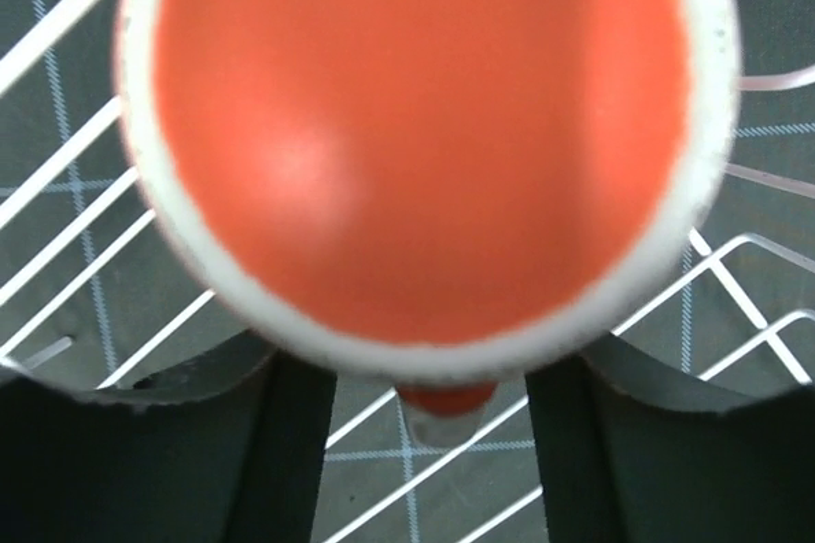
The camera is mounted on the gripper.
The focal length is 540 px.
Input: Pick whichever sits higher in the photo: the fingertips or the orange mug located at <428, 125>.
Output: The orange mug located at <428, 125>.
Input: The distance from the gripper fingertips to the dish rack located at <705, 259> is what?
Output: 102 mm.
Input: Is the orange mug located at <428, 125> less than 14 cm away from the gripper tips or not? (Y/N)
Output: Y.
